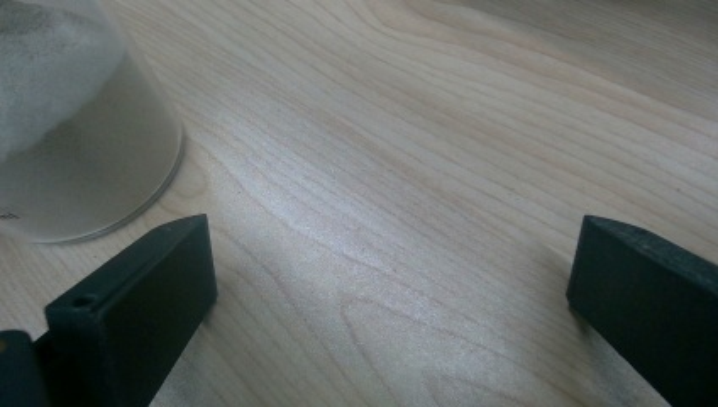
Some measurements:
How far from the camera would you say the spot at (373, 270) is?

Around 0.09 meters.

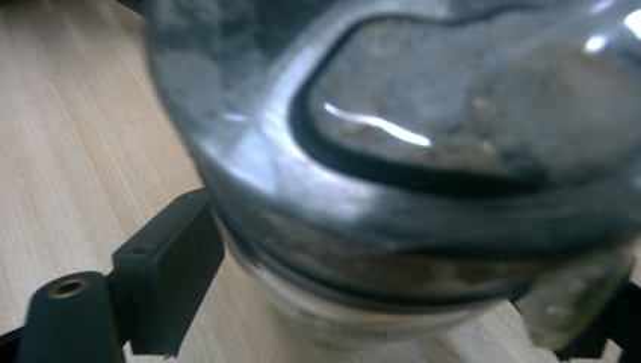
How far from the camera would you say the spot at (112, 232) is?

Around 0.13 meters.

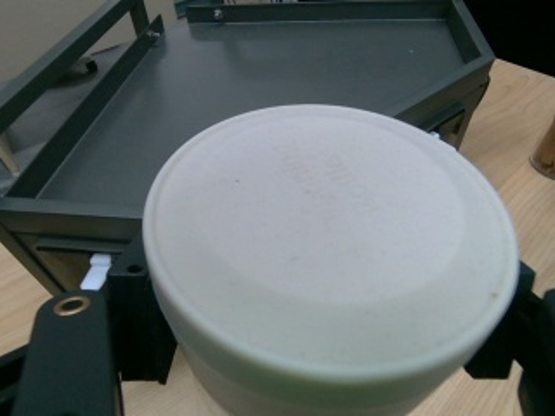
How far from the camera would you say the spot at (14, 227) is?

Around 0.20 meters.

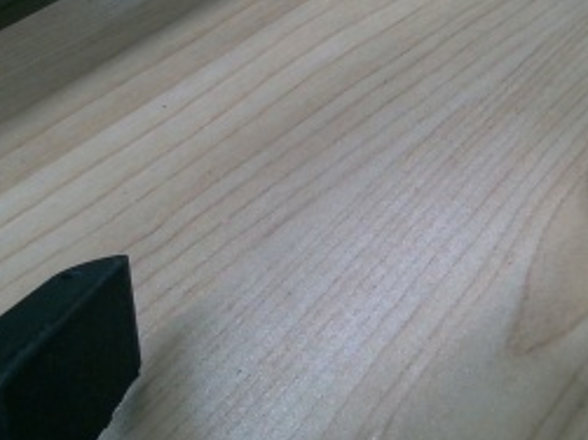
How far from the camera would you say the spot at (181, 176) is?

Around 0.12 meters.

